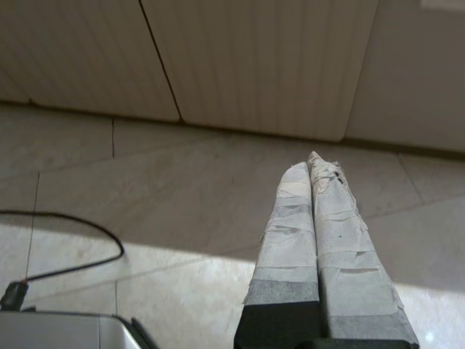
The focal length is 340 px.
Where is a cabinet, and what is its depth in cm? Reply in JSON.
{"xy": [260, 63], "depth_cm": 68.8}
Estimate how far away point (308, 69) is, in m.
0.680
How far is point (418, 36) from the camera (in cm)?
61.3
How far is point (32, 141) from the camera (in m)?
0.919
